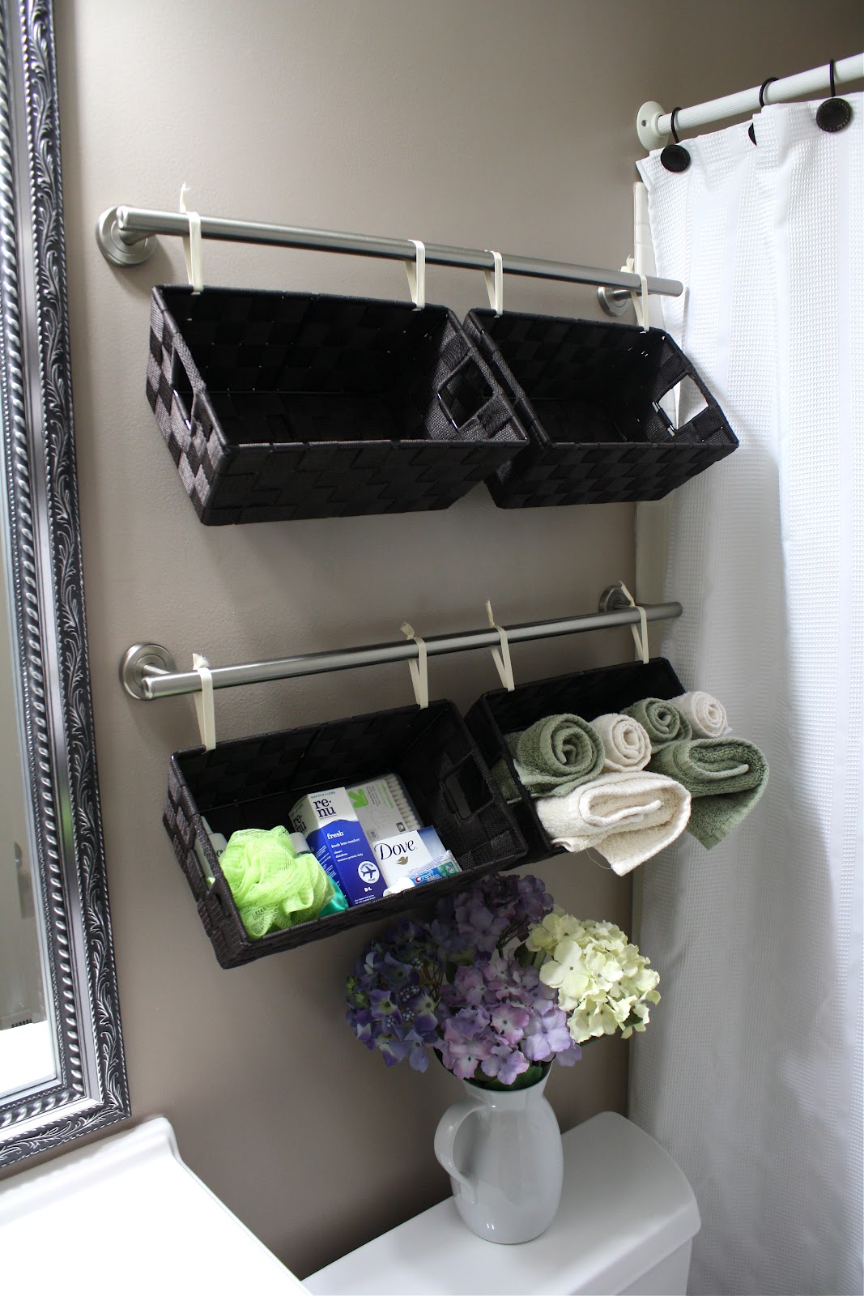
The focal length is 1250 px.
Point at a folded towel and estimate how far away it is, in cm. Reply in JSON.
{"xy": [618, 816], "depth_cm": 115.8}
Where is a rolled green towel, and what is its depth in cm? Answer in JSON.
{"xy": [715, 782], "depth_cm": 123.8}
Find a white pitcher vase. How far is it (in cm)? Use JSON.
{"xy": [503, 1161], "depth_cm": 122.2}
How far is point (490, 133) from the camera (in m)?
1.275
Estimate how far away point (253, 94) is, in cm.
112.0
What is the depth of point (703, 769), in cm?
123.6
